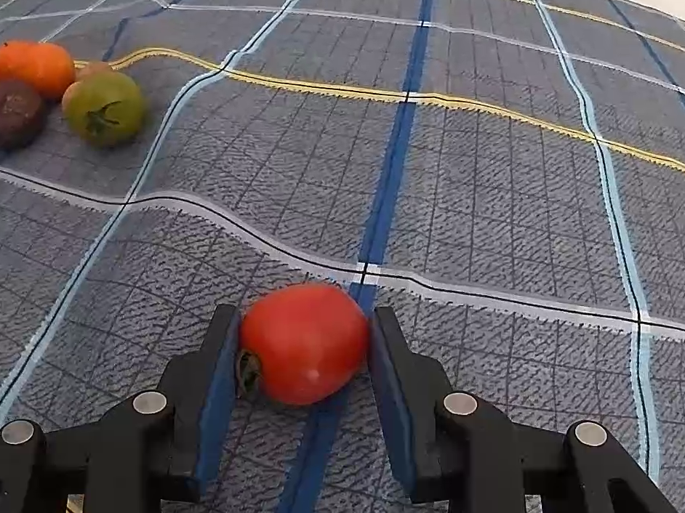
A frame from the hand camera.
Prompt: Pretend the robot grabs the red tomato at x=306, y=333 and brings it to the dark brown fruit at x=11, y=110. Does the gripper carry it left or right in the frame?
Response: Left

Prompt: If the red tomato at x=306, y=333 were pushed to the dark brown fruit at x=11, y=110, would it move closer to the viewer or farther from the viewer?
Response: Farther

Prompt: Based on the image, is the red tomato at x=306, y=333 less than 60 mm across? Yes or no?
Response: Yes

Prompt: To drag the dark brown fruit at x=11, y=110 across to the red tomato at x=306, y=333, does it go up or down in the image?
Response: Down

